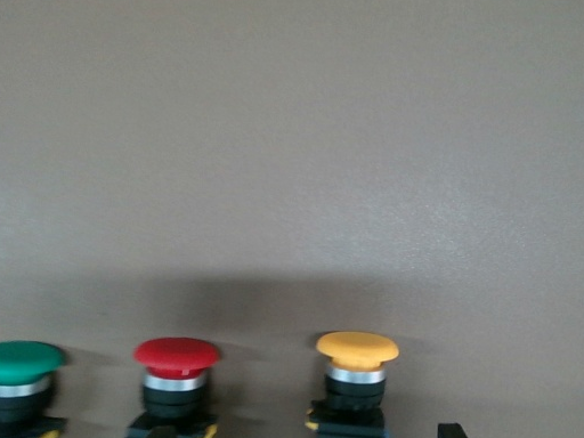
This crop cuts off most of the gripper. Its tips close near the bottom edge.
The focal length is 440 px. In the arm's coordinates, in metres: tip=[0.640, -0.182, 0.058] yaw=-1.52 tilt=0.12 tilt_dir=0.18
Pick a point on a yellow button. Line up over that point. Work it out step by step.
Yellow button: pixel (356, 420)
Going straight down, the gripper lands at: (317, 385)
Error right in the picture ~ 0.019 m
Error up in the picture ~ -0.011 m
Picture right, in the arm's axes = (cos(yaw), sin(yaw)) = (cos(-1.52), sin(-1.52)) = (0.051, -0.999)
Picture up, in the arm's axes = (-sin(yaw), cos(yaw)) = (0.999, 0.051)
Move = error right * picture right + error up * picture up = 0.019 * (0.051, -0.999) + (-0.011) * (0.999, 0.051) = (-0.010, -0.020) m
Goal = tip + move = (0.640, -0.182) + (-0.010, -0.020) = (0.630, -0.202) m
Length of the move = sqrt((-0.010)**2 + (-0.020)**2) = 0.022 m
Lined up before the move (within 0.02 m)? 0.022 >= 0.02, so no
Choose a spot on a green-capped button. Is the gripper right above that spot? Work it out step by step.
Green-capped button: pixel (11, 421)
Going straight down, the gripper lands at: (317, 385)
Error right in the picture ~ -0.149 m
Error up in the picture ~ -0.011 m
Picture right, in the arm's axes = (cos(yaw), sin(yaw)) = (cos(-1.52), sin(-1.52)) = (0.051, -0.999)
Picture up, in the arm's axes = (-sin(yaw), cos(yaw)) = (0.999, 0.051)
Move = error right * picture right + error up * picture up = -0.149 * (0.051, -0.999) + (-0.011) * (0.999, 0.051) = (-0.019, 0.148) m
Goal = tip + move = (0.640, -0.182) + (-0.019, 0.148) = (0.621, -0.034) m
Length of the move = sqrt((-0.019)**2 + 0.148**2) = 0.149 m
Lined up (within 0.02 m)? 0.149 >= 0.02, so no
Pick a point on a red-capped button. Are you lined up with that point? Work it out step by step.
Red-capped button: pixel (176, 416)
Going straight down, the gripper lands at: (317, 385)
Error right in the picture ~ -0.068 m
Error up in the picture ~ -0.010 m
Picture right, in the arm's axes = (cos(yaw), sin(yaw)) = (cos(-1.52), sin(-1.52)) = (0.051, -0.999)
Picture up, in the arm's axes = (-sin(yaw), cos(yaw)) = (0.999, 0.051)
Move = error right * picture right + error up * picture up = -0.068 * (0.051, -0.999) + (-0.010) * (0.999, 0.051) = (-0.013, 0.067) m
Goal = tip + move = (0.640, -0.182) + (-0.013, 0.067) = (0.627, -0.115) m
Length of the move = sqrt((-0.013)**2 + 0.067**2) = 0.068 m
Lined up (within 0.02 m)? 0.068 >= 0.02, so no
